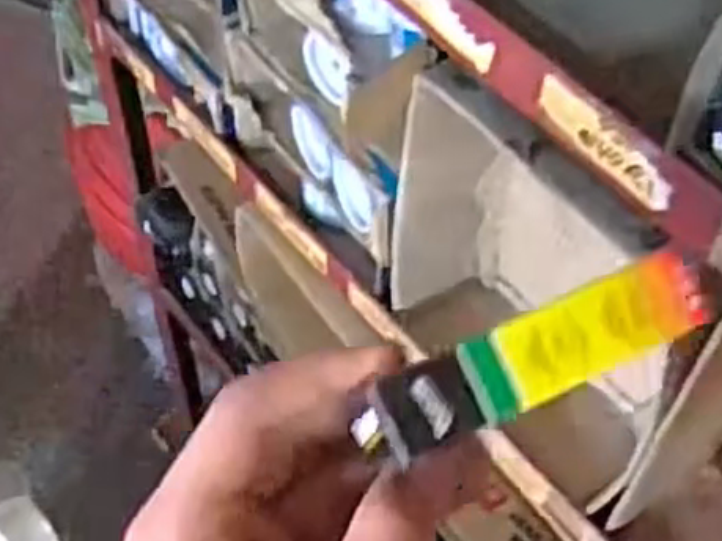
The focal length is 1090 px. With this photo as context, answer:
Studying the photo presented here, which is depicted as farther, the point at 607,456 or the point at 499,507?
the point at 499,507

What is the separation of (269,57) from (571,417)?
31.3cm

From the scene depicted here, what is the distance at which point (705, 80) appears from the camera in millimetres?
422

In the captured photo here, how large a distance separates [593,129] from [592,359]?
0.623ft

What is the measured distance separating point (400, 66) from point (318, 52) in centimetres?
13.5

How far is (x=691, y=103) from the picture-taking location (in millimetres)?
428

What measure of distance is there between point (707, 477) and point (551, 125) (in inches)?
12.16

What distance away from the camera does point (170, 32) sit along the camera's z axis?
0.867m

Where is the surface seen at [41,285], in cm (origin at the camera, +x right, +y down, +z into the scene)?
(-54.7, 2.6, 183.7)

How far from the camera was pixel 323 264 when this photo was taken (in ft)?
2.669

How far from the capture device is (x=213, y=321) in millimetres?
1178

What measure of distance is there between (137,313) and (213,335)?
0.389m

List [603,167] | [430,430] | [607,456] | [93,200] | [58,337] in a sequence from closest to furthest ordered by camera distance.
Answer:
[430,430] → [603,167] → [607,456] → [93,200] → [58,337]

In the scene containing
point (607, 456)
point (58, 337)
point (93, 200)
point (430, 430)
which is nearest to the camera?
point (430, 430)

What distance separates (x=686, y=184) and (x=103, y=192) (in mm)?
1071

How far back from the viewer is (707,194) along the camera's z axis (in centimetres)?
43.7

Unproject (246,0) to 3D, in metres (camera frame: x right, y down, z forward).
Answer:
(-0.078, -0.184, 0.739)

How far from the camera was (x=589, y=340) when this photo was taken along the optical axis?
301mm

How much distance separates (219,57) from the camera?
0.795 meters

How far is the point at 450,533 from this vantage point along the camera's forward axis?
2.959ft

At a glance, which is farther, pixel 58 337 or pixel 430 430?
pixel 58 337

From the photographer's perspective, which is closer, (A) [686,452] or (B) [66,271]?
(A) [686,452]

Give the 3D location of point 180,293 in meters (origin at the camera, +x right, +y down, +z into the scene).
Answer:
(-0.201, 0.025, 1.199)
